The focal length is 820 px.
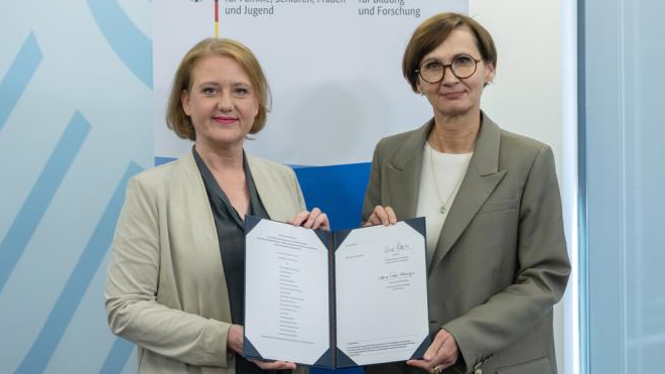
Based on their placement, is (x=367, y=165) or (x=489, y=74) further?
(x=367, y=165)

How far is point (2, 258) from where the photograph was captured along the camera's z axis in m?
3.28

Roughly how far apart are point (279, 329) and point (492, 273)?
2.19 feet

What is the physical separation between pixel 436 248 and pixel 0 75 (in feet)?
6.30

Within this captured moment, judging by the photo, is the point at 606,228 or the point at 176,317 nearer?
the point at 176,317

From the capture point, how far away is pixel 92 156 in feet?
11.0

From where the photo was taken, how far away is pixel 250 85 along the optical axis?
2.58 m

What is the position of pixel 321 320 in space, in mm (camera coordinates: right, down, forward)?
(-31, 386, 2380)

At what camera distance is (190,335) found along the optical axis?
2320 millimetres

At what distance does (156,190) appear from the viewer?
2481mm

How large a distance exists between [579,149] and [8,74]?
8.03 feet

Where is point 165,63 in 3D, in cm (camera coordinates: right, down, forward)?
(-64, -48, 314)

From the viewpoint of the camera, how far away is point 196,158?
259 centimetres

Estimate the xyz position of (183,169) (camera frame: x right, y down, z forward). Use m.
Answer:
(-0.47, -0.05, 2.56)

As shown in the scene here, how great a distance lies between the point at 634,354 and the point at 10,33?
9.53 ft

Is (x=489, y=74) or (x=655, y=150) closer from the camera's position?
(x=489, y=74)

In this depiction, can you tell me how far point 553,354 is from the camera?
2.58m

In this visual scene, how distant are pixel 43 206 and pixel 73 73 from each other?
55 cm

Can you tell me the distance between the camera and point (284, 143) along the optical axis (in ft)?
10.6

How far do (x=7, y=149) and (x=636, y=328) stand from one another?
2.71 meters

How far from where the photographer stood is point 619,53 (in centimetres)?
353
